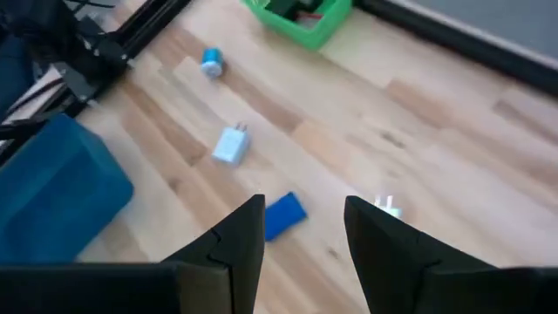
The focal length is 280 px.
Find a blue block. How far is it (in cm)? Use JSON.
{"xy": [285, 214], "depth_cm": 34.9}
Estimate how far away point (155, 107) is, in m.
0.50
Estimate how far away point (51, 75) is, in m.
0.62
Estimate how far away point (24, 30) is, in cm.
42.2
